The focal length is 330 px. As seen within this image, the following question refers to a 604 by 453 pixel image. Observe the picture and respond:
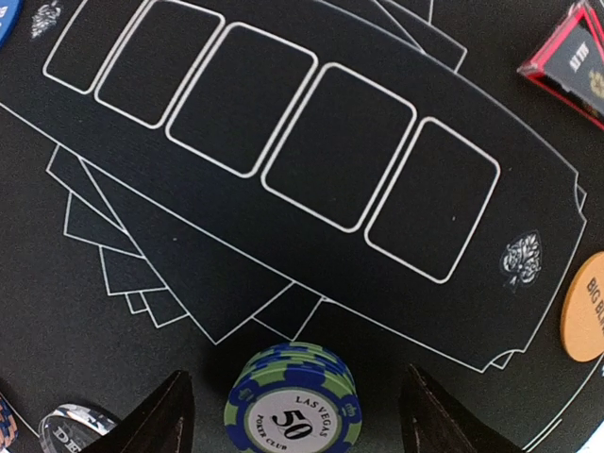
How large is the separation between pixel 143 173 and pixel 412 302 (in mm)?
97

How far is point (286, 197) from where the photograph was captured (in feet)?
0.320

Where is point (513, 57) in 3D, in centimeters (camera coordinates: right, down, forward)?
(8.3, -6.3, 9.2)

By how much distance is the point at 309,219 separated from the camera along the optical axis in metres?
0.098

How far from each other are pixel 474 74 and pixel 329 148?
6.0 cm

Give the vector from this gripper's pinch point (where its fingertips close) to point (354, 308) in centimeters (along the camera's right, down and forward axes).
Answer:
(1.8, -2.5, 0.5)

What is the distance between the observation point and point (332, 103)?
0.095 meters

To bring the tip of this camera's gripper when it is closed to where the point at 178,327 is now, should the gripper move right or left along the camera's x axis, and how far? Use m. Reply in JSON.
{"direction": "left", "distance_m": 0.040}

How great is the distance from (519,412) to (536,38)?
0.156 meters

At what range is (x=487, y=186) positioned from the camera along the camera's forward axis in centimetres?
9.5

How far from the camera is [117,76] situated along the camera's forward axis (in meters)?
0.096

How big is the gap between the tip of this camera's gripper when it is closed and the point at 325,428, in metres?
0.017

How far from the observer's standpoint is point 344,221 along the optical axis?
0.097 metres

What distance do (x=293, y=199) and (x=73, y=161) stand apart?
3.23 inches

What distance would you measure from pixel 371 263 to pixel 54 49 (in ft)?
0.491

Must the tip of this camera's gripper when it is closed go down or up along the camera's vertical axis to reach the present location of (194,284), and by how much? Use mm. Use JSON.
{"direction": "up", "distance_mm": 33}

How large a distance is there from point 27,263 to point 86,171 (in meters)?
0.050

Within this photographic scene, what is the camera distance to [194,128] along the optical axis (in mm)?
97

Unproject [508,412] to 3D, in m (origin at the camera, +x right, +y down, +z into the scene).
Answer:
(0.090, 0.079, 0.100)

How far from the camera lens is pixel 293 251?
0.098m

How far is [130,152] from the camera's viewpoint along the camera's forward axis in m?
0.098

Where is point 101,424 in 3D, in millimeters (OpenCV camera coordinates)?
(-80, 82, 100)
